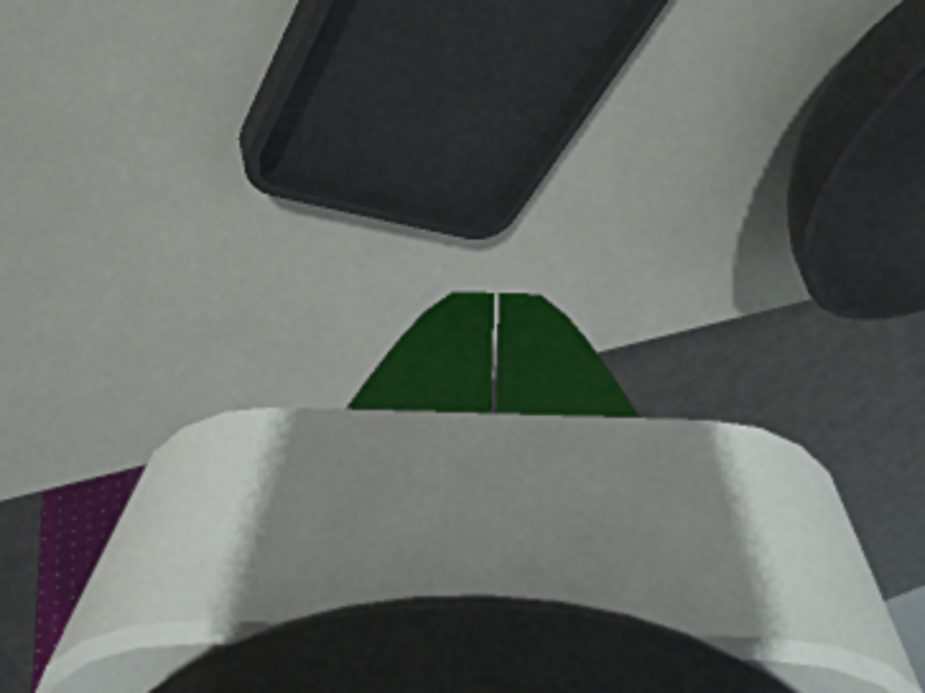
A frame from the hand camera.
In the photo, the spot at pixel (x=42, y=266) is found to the left of the gripper.
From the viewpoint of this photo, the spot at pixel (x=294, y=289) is 10 in away.
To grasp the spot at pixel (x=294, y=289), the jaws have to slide left.
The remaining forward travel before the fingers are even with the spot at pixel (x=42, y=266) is 2 in.
